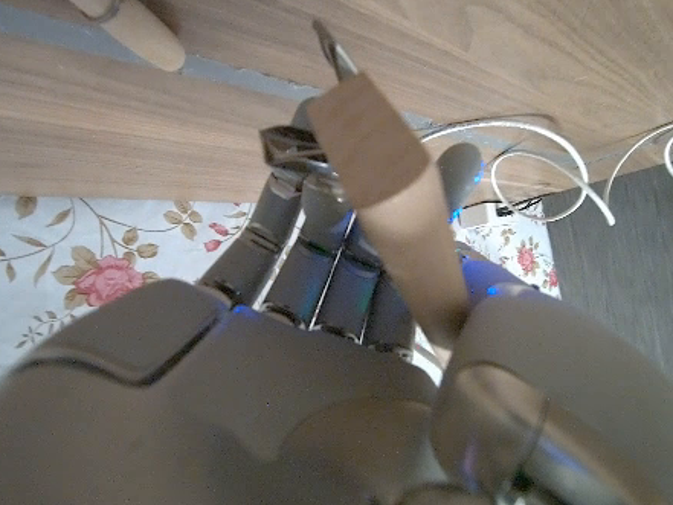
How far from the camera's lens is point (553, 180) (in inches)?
24.56

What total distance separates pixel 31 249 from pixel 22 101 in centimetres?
21.2

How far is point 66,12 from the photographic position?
0.151 meters

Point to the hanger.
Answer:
(380, 185)

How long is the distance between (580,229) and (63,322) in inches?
81.75

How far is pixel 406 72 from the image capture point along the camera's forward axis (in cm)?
22.3

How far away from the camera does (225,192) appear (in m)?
0.424

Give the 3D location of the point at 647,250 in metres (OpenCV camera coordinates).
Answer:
(1.447, -0.007, 1.517)

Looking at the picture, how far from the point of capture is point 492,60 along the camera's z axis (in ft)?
0.724

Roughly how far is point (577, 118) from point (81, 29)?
403 mm

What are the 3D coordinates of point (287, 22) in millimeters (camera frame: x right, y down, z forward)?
(-24, -105, 170)

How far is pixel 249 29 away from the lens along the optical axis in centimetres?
17.2

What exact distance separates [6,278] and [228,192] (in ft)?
0.739

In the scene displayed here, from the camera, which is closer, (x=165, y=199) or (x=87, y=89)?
(x=87, y=89)

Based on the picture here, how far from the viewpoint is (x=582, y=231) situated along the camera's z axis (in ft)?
5.634

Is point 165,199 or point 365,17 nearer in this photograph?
point 365,17

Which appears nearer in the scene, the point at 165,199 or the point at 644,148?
the point at 165,199

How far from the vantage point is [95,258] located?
0.384m
